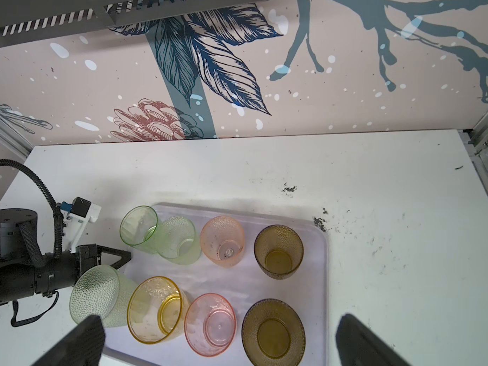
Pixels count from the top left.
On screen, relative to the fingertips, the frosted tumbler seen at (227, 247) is higher.
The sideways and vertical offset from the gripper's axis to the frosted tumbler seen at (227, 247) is 1.7 cm to the right and 21.2 cm down.
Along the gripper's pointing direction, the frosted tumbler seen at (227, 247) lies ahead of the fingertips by 30.1 cm.
